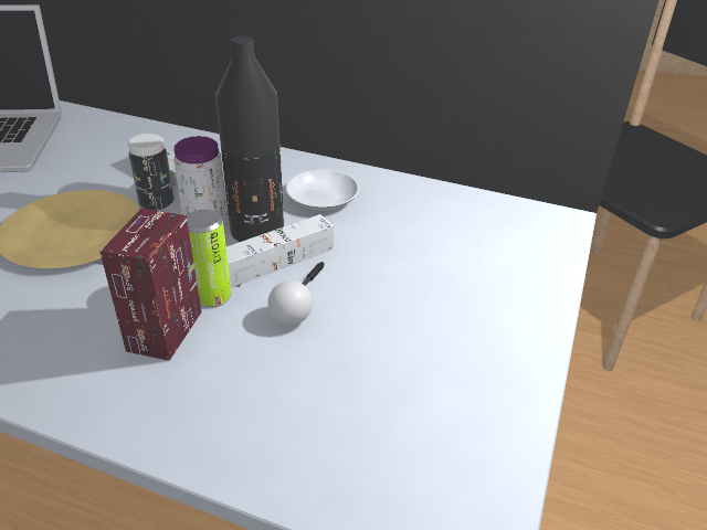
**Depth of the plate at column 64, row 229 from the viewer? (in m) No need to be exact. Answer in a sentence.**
The distance from the camera to the plate at column 64, row 229 comes out to 1.07m.

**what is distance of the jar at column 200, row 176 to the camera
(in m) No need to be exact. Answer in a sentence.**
Measured from the camera, the jar at column 200, row 176 is 1.00m away.

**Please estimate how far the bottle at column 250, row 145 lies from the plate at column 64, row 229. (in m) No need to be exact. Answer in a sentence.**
The direct distance between the bottle at column 250, row 145 and the plate at column 64, row 229 works out to 0.36m.

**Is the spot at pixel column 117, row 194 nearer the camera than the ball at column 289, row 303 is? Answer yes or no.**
No

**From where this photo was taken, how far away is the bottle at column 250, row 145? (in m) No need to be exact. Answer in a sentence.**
Looking through the camera, the bottle at column 250, row 145 is about 0.95m away.

